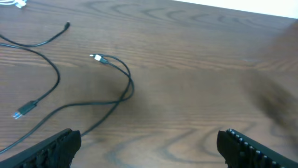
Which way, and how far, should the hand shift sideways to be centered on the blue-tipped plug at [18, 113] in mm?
262 millimeters left
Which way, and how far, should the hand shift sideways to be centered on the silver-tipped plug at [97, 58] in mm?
138 millimeters left
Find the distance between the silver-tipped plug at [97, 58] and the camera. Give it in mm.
393 millimeters
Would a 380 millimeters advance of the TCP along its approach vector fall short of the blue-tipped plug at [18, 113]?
no
